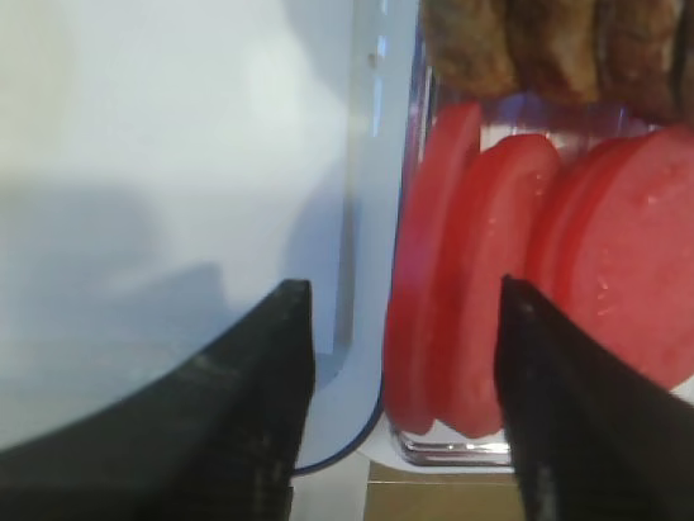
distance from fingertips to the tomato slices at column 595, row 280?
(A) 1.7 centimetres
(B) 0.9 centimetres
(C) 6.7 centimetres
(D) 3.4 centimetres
C
